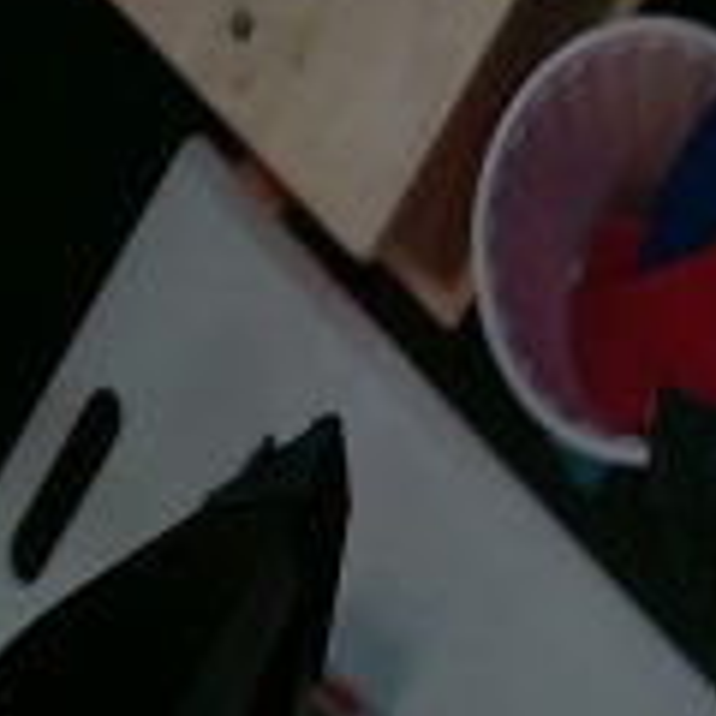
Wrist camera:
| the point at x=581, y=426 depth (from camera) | 28 centimetres |
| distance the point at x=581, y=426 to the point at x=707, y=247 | 6 centimetres |
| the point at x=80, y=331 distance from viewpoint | 45 centimetres |
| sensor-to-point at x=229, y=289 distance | 42 centimetres |
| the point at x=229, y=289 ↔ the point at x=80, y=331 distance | 8 centimetres |
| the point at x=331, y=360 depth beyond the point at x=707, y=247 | 12 centimetres |
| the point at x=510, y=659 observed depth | 36 centimetres |
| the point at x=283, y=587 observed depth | 12 centimetres |
